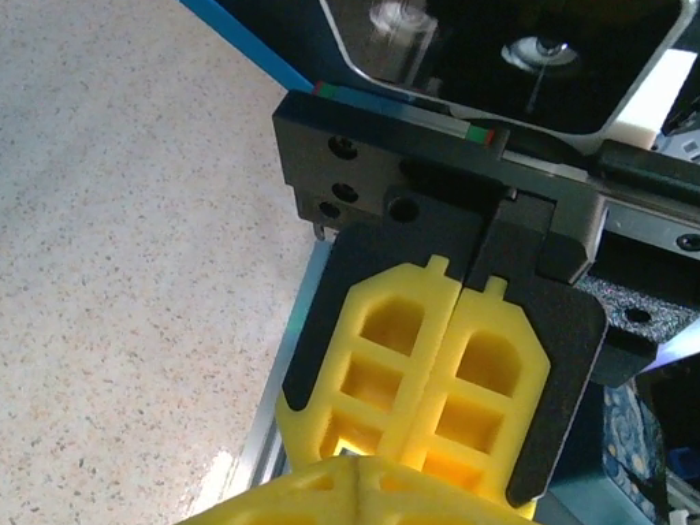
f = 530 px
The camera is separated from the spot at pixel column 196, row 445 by 14.5 inches.
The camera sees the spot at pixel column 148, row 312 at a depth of 15.6 inches.
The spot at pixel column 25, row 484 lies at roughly 11.6 inches from the camera.
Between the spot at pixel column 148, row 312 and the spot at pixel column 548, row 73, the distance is 14.6 inches.
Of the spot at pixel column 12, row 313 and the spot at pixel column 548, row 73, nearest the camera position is the spot at pixel column 548, row 73.
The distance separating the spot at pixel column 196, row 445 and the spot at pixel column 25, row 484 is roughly 4.2 inches.
